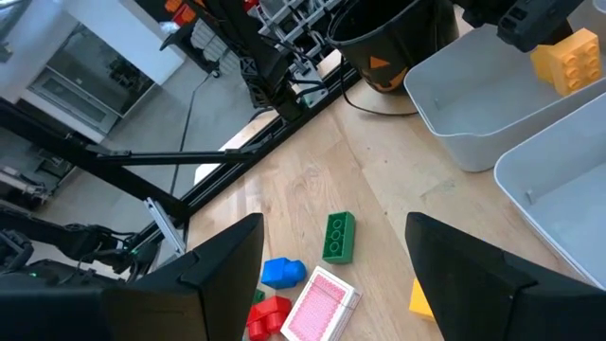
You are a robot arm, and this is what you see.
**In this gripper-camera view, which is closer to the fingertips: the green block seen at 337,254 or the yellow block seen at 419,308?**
the yellow block

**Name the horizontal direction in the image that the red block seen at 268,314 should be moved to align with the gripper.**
right

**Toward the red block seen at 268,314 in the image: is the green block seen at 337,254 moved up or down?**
down

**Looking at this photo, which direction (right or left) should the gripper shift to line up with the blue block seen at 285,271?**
left

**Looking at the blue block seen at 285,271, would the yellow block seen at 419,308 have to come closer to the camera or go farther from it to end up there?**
farther

